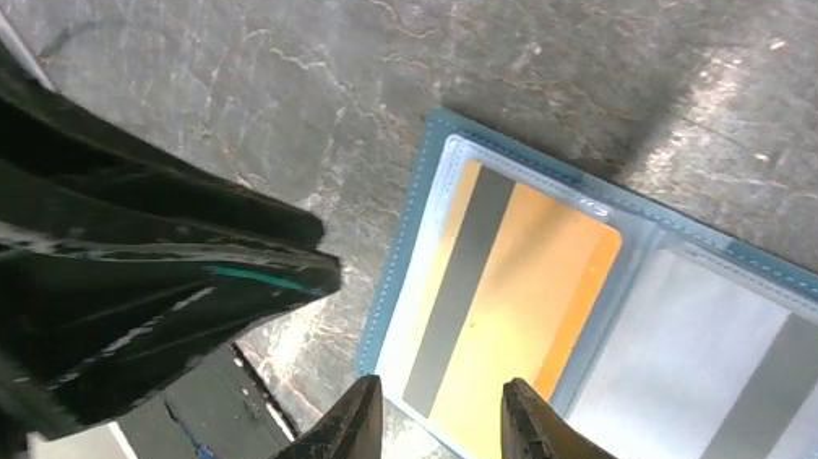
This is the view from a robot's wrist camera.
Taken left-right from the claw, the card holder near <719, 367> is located 0.07 m right.
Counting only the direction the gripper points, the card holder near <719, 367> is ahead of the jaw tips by 0.01 m.
